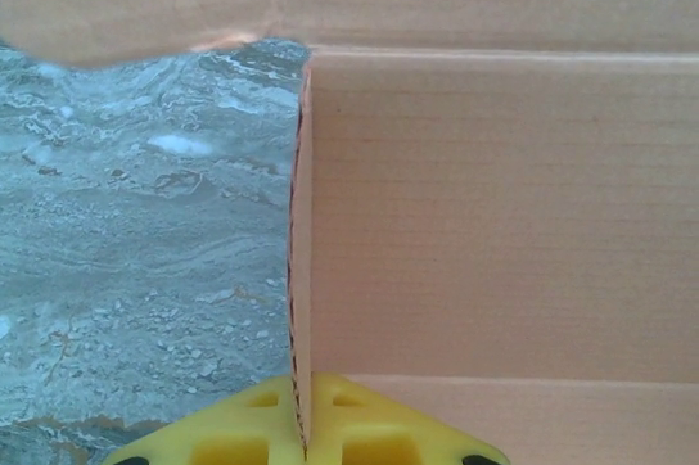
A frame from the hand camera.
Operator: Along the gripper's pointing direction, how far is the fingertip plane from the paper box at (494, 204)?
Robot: 0.018 m
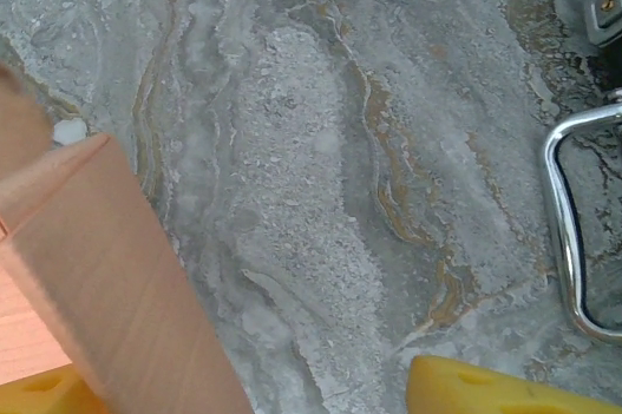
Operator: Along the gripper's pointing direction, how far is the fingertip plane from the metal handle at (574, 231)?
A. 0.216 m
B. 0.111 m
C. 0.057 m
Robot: B.
